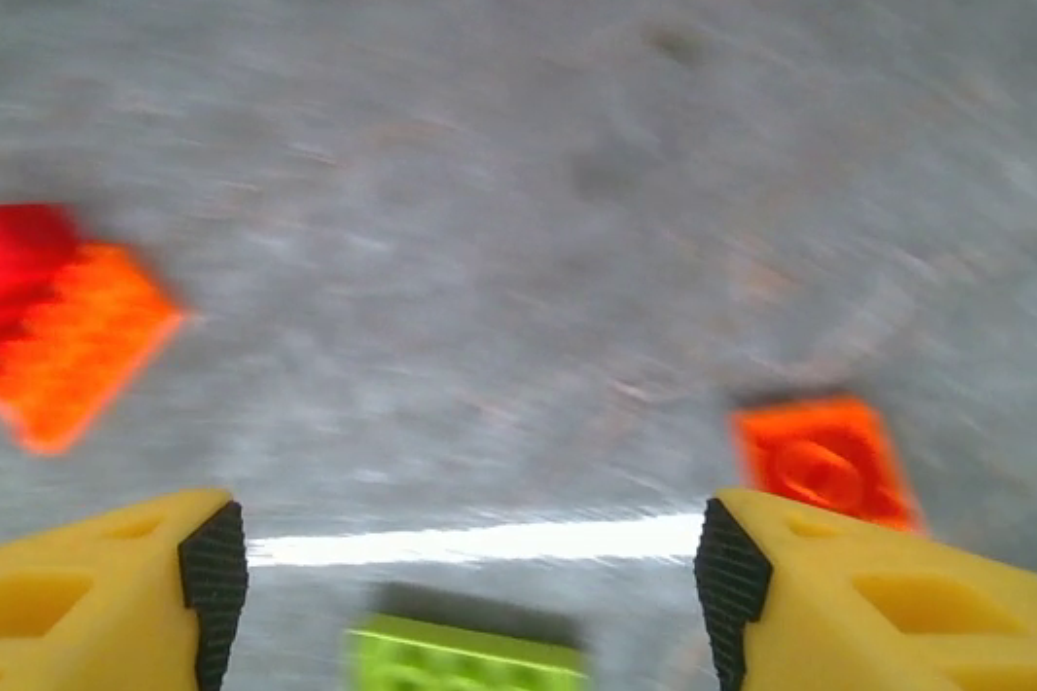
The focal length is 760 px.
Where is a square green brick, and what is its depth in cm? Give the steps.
Location: (413, 666)
Endpoints: (355, 662), (582, 662)
Apparent size = 582 - 355 = 227 px
Real size: about 6.4 cm
Depth = focal length * real size / apparent size = 760 * 6.4 / 227 = 21.4 cm
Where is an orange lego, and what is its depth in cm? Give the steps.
Location: (820, 452)
Endpoints: (753, 482), (895, 458)
Apparent size = sqrt((895 - 753)^2 + (482 - 458)^2) = 144 px
Real size: about 3.2 cm
Depth = focal length * real size / apparent size = 760 * 3.2 / 144 = 16.9 cm
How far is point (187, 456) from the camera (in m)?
0.231
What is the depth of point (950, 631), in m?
0.068
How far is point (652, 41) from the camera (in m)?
0.194
